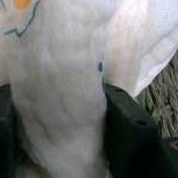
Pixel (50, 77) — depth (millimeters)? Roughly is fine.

Looks like 77 millimeters.

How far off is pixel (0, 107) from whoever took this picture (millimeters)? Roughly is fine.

Estimated at 74 millimeters.

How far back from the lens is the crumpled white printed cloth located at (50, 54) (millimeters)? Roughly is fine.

The depth is 75 millimeters.

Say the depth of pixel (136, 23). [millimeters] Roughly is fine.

I'd estimate 97 millimeters.

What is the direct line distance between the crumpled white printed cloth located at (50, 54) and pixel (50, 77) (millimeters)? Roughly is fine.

It's about 7 millimeters.

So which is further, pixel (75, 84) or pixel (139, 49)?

Pixel (139, 49) is more distant.

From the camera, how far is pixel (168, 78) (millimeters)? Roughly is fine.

Pixel (168, 78) sits about 134 millimeters away.

